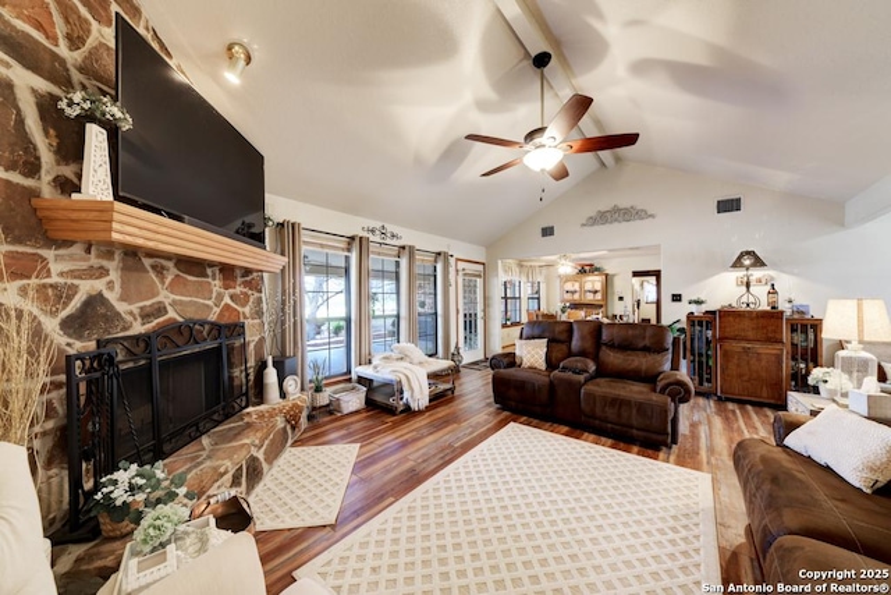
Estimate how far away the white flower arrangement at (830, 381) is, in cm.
251.6
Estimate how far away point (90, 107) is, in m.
1.537
